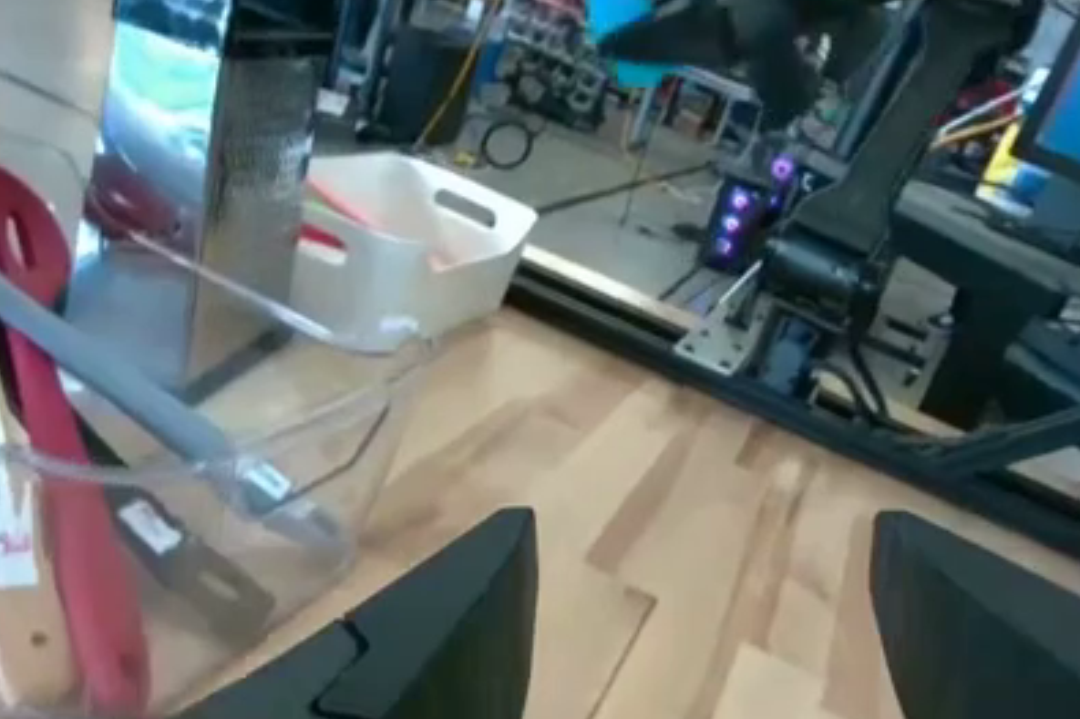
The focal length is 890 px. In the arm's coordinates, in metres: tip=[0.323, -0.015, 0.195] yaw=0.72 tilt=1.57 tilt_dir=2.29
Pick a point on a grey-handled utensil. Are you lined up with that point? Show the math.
Grey-handled utensil: at (154, 425)
Spot straight below the gripper: below the picture
Gap right in the picture ≈ -0.153 m
Gap up in the picture ≈ 0.226 m
Picture right, in the arm's axes = (cos(yaw), sin(yaw)) = (cos(0.72), sin(0.72)) = (0.752, 0.659)
Picture up, in the arm's axes = (-sin(yaw), cos(yaw)) = (-0.659, 0.752)
Move = gap right × picture right + gap up × picture up = -0.153 × (0.752, 0.659) + 0.226 × (-0.659, 0.752) = (-0.264, 0.069) m
New position = tip + move = (0.323, -0.015) + (-0.264, 0.069) = (0.059, 0.054) m
Length of the move = √((-0.264)² + 0.069²) = 0.273 m
Lined up (within 0.02 m)? 0.273 ≥ 0.02, so no
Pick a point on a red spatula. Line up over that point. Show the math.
Red spatula: at (39, 411)
Spot straight below the gripper: below the picture
Gap right in the picture ≈ -0.187 m
Gap up in the picture ≈ 0.208 m
Picture right, in the arm's axes = (cos(yaw), sin(yaw)) = (cos(0.72), sin(0.72)) = (0.752, 0.659)
Picture up, in the arm's axes = (-sin(yaw), cos(yaw)) = (-0.659, 0.752)
Move = gap right × picture right + gap up × picture up = -0.187 × (0.752, 0.659) + 0.208 × (-0.659, 0.752) = (-0.278, 0.033) m
New position = tip + move = (0.323, -0.015) + (-0.278, 0.033) = (0.045, 0.018) m
Length of the move = √((-0.278)² + 0.033²) = 0.280 m
Lined up to begin with (within 0.02 m)? 0.280 ≥ 0.02, so no
